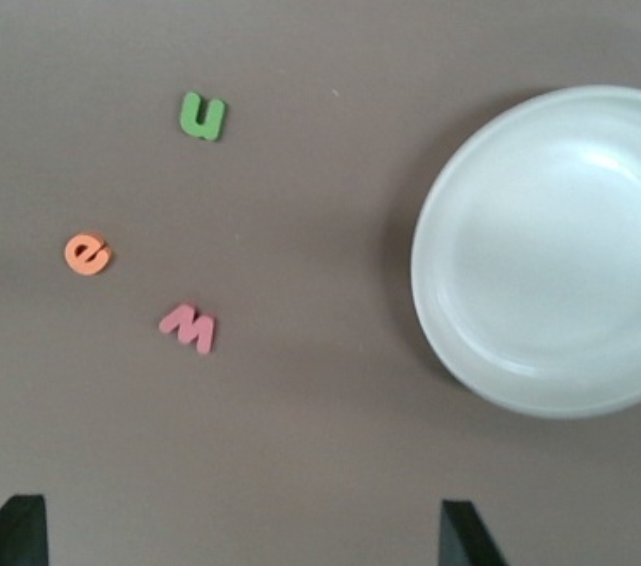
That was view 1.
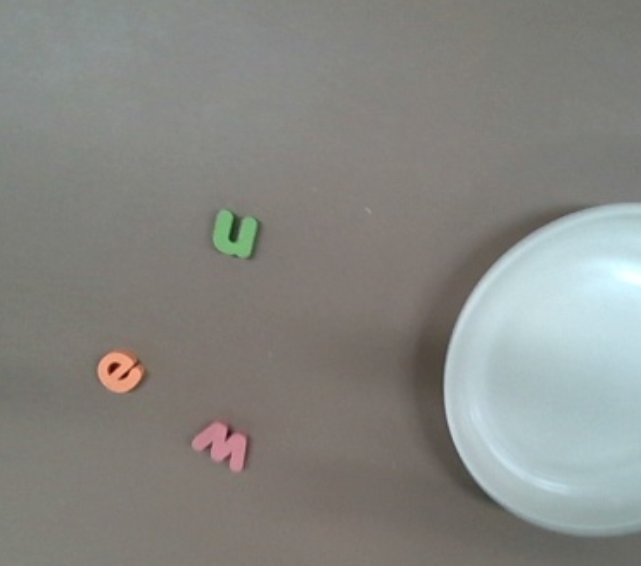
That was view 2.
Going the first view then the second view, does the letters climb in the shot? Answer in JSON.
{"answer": "no"}
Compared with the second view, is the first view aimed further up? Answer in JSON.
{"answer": "no"}
